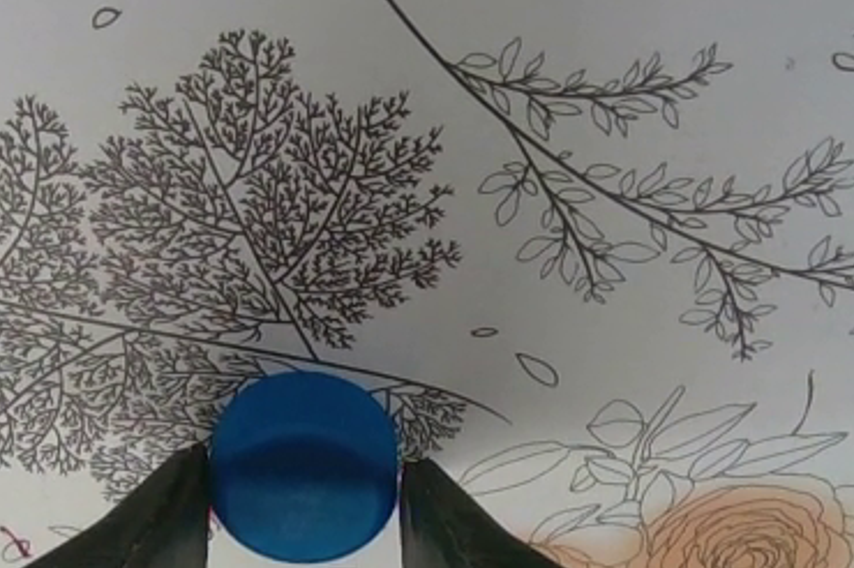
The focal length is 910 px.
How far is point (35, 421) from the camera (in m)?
0.152
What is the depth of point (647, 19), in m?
0.113
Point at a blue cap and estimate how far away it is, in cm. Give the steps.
Pixel: (305, 465)
Edge pixels: (208, 466), (398, 466)
Size in pixels = 398 - 208 = 190 px
Actual size ≈ 2.9 cm
Distance from the camera = focal length × actual size / size in pixels = 910 × 2.9 / 190 = 13.9 cm
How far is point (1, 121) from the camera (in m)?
0.124
